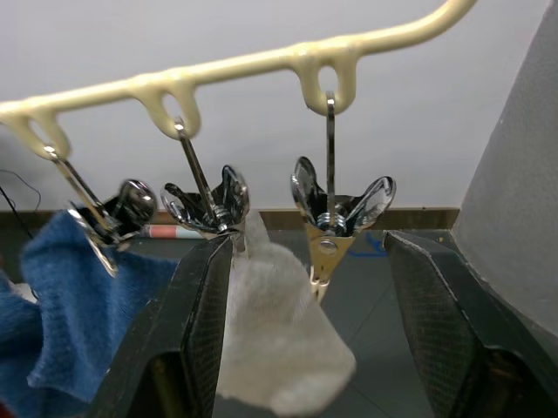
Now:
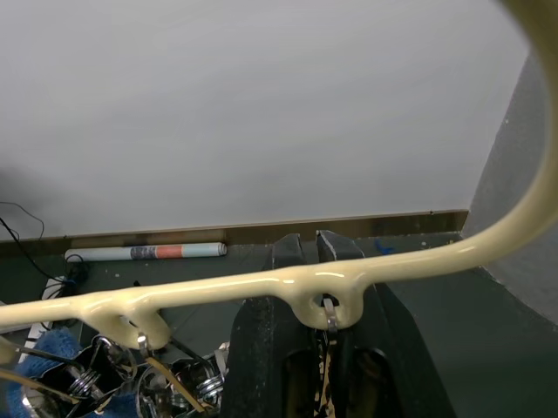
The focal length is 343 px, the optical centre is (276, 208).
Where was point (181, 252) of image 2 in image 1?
[176, 233]
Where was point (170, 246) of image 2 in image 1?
[165, 226]
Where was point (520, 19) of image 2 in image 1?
out of view
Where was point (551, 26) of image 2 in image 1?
moved
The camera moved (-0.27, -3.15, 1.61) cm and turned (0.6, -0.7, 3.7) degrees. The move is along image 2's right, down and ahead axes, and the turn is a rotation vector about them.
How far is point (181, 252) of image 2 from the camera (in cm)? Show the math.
In image 1: (176, 233)
Lens distortion: small
Corrected for the turn = (176, 233) rotated by (-0.6, 0.7, -3.7) degrees = (182, 243)
Disparity in y = 243 − 252 = -9 px, too small to triangulate
Estimated depth ≈ 106.8 cm
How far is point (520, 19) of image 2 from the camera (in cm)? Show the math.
In image 1: out of view, so can't triangulate
Estimated depth ≈ 7.2 cm
